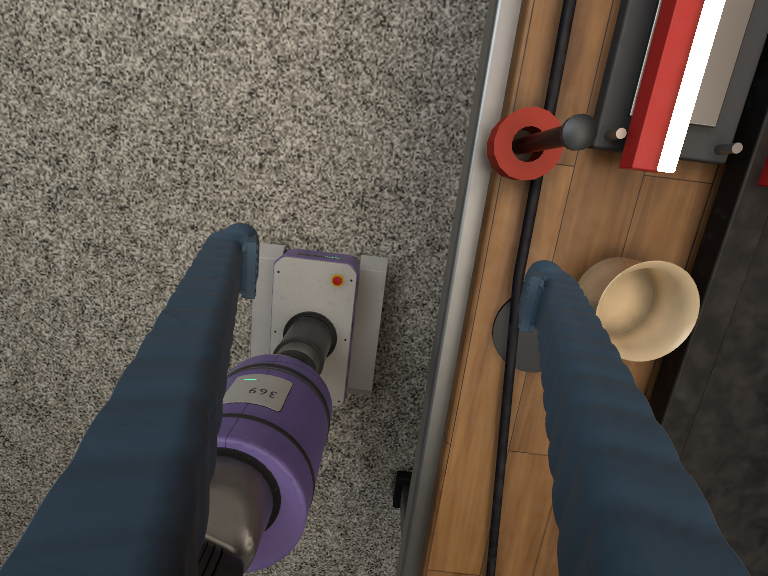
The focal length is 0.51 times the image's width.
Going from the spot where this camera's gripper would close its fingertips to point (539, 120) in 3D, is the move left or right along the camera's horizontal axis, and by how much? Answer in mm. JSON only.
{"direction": "right", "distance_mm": 235}

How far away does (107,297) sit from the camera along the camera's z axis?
5.630 feet

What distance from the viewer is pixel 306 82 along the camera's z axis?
1489 millimetres

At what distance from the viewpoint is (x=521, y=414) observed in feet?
2.69

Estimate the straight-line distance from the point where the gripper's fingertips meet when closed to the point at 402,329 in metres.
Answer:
1.45

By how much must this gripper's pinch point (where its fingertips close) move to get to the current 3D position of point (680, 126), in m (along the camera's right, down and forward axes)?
(0.413, -0.217, 0.273)

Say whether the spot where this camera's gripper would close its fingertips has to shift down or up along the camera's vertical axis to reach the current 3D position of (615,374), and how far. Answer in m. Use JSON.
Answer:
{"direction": "down", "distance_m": 0.039}

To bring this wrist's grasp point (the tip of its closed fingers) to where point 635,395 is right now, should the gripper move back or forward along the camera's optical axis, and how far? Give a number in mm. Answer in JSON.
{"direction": "back", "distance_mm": 183}

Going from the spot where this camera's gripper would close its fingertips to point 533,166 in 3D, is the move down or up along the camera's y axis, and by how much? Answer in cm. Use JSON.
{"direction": "up", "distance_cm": 18.2}

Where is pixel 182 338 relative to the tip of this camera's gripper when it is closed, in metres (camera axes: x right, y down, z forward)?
(-0.064, 0.026, -0.183)

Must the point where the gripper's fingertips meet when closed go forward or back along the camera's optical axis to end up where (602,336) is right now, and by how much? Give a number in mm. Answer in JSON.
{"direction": "back", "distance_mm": 133}

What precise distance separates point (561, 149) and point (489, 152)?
0.360 ft

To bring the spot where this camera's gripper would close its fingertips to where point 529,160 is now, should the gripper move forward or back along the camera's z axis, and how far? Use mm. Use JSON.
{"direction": "forward", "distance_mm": 372}

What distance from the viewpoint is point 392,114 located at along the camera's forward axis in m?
1.51

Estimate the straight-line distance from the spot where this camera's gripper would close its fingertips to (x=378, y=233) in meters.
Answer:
1.34

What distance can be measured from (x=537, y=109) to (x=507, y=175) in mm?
104

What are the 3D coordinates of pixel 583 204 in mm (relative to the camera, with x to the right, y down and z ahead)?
(347, -145, 711)

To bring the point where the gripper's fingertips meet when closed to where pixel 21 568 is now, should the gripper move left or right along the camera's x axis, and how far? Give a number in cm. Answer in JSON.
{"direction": "left", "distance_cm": 5.1}

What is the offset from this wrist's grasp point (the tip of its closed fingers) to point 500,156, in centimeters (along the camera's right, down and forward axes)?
(17.9, -19.7, 34.2)

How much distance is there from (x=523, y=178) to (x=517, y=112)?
10.0 centimetres
